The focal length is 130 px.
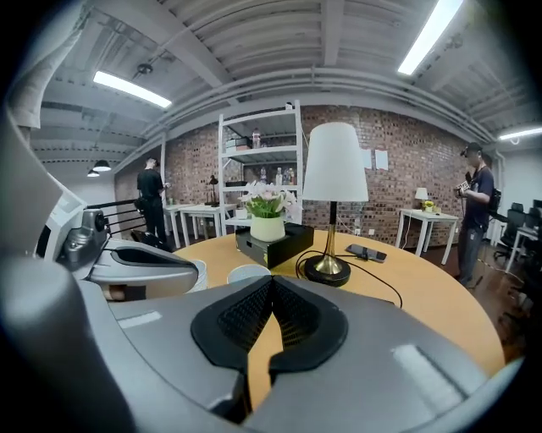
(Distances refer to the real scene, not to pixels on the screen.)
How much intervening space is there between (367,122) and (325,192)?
86.37 inches

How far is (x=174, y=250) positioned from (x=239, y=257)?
2193mm

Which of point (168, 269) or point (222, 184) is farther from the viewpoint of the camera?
point (222, 184)

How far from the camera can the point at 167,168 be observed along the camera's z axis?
2427 millimetres

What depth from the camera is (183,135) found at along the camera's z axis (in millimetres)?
2167

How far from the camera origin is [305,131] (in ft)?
5.455

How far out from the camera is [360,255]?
38.2 centimetres

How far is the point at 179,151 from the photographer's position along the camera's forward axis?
2253mm

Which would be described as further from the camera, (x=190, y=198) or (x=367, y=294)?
(x=190, y=198)

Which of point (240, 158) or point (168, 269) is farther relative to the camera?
point (240, 158)

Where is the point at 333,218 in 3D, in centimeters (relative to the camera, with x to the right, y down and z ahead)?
(14.6, 1.1, 29.8)

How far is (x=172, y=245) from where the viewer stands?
2.015 metres

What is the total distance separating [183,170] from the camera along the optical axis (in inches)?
90.78

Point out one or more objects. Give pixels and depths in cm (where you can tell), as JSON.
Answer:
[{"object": "cup", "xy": [246, 272], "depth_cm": 22.5}, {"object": "person", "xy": [476, 211]}]

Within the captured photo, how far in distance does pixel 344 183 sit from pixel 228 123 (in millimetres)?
1634

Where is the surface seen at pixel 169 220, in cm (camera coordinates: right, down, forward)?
(-247.4, 15.1, 255.2)

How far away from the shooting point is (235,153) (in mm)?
1336

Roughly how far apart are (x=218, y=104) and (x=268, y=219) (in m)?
2.667
